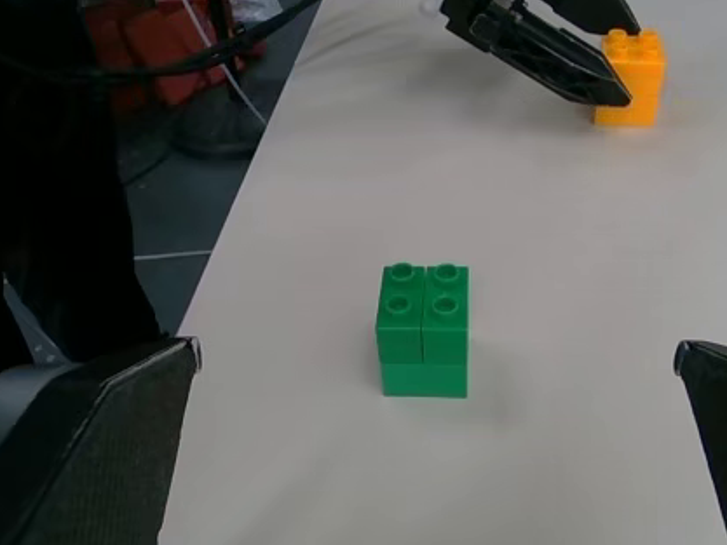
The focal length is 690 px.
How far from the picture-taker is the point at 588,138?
351 mm

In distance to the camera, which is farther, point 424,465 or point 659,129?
point 659,129

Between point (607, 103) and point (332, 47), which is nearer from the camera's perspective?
point (607, 103)

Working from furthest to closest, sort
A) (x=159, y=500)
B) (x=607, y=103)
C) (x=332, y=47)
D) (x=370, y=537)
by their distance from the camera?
(x=332, y=47) → (x=607, y=103) → (x=370, y=537) → (x=159, y=500)

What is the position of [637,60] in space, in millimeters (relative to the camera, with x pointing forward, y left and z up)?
(332, -133, 104)

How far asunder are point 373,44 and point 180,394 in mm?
402

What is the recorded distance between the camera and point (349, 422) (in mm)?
242

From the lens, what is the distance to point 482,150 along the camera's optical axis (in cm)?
35.4

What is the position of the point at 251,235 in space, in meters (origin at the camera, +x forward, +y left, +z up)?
(0.328, 0.052, 0.017)

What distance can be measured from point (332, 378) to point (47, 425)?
0.629 ft

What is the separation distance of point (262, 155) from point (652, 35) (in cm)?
21.1

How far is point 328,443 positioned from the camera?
236 millimetres

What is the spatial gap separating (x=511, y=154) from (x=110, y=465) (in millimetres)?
304

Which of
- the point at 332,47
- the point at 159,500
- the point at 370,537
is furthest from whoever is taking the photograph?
the point at 332,47

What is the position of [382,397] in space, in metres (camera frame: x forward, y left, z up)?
(0.248, -0.007, -0.046)

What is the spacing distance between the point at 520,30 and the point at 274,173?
5.56 inches

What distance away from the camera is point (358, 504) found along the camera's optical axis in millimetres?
217

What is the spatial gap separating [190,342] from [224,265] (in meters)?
0.22

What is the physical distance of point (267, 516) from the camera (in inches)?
8.57

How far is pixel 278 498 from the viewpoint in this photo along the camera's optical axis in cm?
22.2

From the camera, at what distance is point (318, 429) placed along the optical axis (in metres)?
0.24

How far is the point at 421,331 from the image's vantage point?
0.712 feet
